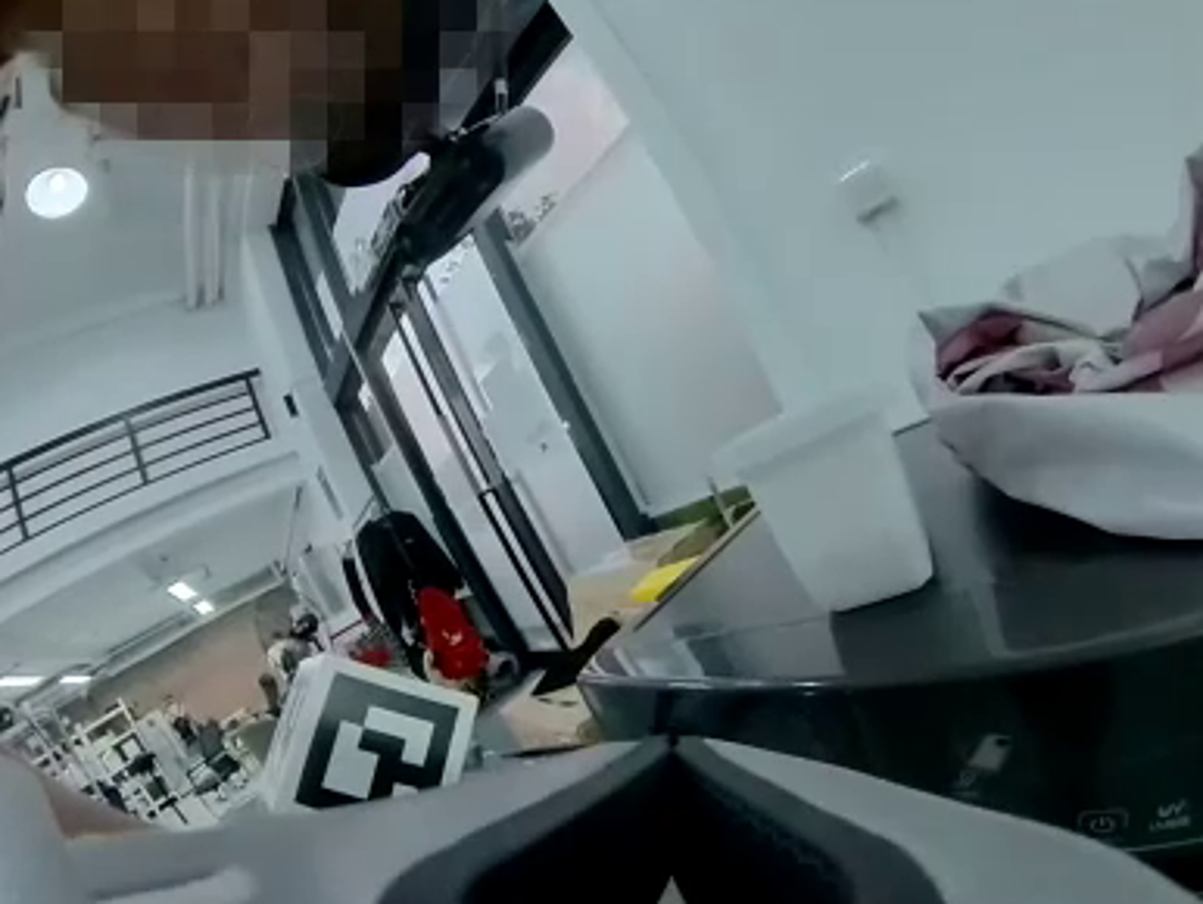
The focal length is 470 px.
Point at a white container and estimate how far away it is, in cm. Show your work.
Location: (821, 469)
Opposite edges: (770, 529), (905, 482)
Span in pixels = sqrt((905 - 770)^2 + (529 - 482)^2) = 143 px
Actual span ≈ 5.8 cm
Distance from the camera = focal length * actual span / span in pixels = 470 * 5.8 / 143 = 19.1 cm
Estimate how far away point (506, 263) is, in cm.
169.2
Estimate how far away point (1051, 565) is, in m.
0.157
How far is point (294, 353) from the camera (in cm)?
303.2
